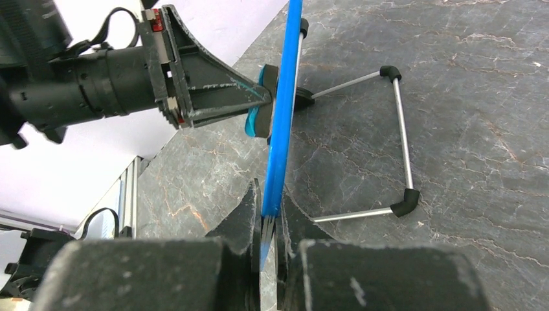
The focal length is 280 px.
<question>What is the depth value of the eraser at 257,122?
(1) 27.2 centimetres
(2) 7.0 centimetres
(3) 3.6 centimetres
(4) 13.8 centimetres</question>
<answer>(1) 27.2 centimetres</answer>
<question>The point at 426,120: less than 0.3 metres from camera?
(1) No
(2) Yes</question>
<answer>(2) Yes</answer>
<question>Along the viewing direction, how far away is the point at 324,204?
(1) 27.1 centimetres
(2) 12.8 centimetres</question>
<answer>(1) 27.1 centimetres</answer>
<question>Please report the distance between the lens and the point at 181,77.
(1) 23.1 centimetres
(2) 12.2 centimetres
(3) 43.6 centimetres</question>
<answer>(1) 23.1 centimetres</answer>
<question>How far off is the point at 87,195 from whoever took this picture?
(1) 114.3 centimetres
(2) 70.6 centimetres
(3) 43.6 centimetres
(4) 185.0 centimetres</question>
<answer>(2) 70.6 centimetres</answer>
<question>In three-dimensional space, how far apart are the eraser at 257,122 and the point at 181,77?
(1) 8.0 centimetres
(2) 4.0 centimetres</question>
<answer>(1) 8.0 centimetres</answer>
